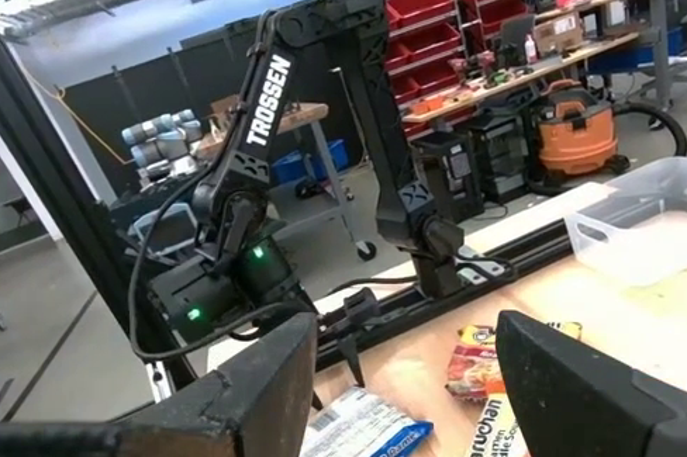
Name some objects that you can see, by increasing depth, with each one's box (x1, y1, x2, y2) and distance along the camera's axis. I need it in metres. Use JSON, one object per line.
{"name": "red yellow noodle packet", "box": [445, 322, 581, 401], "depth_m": 0.456}
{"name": "wooden workbench", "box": [403, 32, 638, 124], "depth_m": 2.954}
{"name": "cardboard box", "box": [534, 13, 584, 58], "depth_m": 3.195}
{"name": "blue plastic bin", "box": [587, 27, 684, 75], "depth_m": 3.211}
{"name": "red storage bin", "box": [412, 60, 459, 96], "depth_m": 3.996}
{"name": "red storage bin", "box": [401, 22, 460, 62], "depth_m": 4.076}

